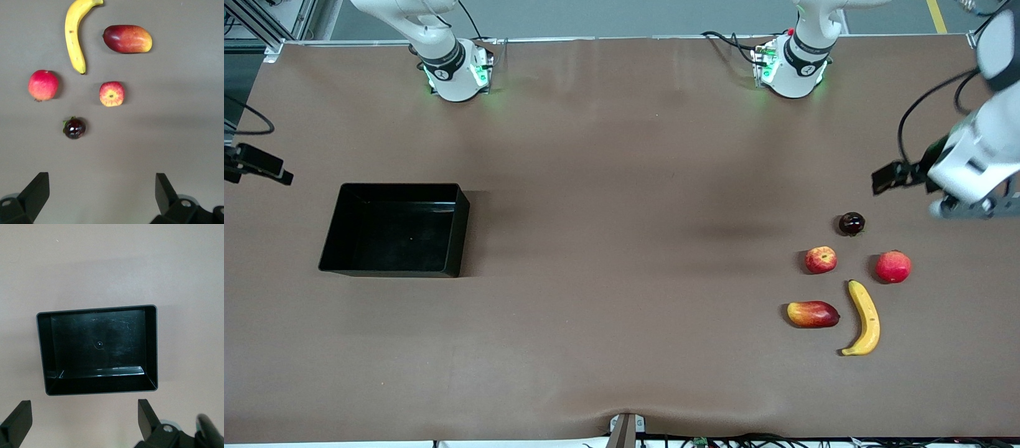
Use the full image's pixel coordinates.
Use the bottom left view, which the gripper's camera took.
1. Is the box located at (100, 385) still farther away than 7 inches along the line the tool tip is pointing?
yes
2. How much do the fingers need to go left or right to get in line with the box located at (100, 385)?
1.0 inches right
